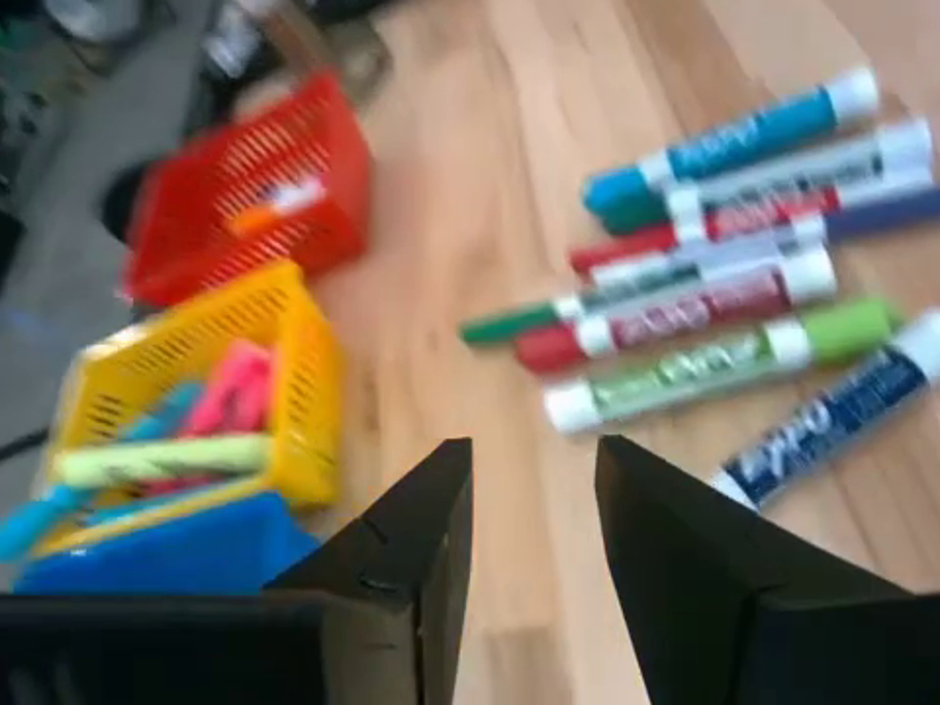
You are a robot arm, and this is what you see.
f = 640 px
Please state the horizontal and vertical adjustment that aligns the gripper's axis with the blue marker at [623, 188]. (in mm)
51 millimeters right and 30 millimeters up.
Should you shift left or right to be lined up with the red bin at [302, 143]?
Left.
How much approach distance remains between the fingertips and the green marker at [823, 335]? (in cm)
10.2 centimeters.
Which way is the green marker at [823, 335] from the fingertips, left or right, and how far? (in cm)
10.2 centimeters right.
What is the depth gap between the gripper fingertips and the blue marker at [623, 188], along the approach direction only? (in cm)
19.0 centimeters.
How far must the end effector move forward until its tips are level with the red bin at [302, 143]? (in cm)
32.8 centimeters.
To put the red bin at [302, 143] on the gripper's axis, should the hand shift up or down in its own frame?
Up.
